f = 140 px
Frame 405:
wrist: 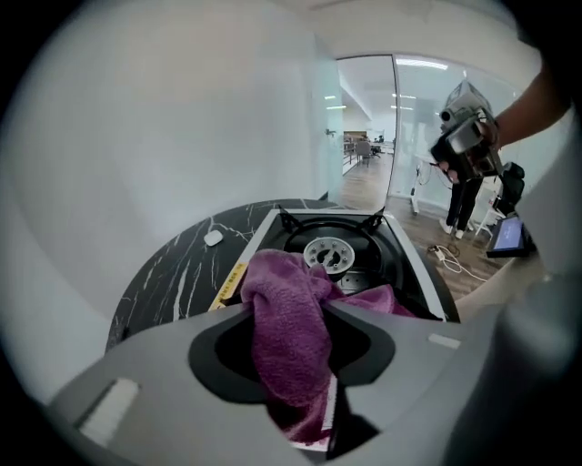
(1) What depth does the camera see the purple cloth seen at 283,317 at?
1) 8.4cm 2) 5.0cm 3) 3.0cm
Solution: 1
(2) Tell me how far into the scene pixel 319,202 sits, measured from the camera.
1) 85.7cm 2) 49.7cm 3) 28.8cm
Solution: 2
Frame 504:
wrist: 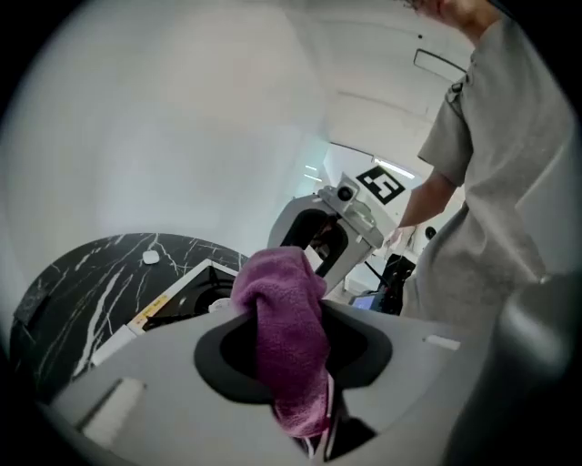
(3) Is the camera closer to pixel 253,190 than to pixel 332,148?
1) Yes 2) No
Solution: 1
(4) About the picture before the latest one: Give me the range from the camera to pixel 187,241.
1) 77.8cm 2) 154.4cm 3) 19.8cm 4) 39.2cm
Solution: 4
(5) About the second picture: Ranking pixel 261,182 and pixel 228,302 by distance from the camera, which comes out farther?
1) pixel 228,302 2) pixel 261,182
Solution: 2
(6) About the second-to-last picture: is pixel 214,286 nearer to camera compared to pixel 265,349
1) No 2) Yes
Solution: 1
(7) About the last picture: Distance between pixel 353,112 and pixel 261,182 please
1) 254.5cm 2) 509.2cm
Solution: 1
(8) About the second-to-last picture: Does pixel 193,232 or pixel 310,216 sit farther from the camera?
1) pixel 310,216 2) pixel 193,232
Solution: 2
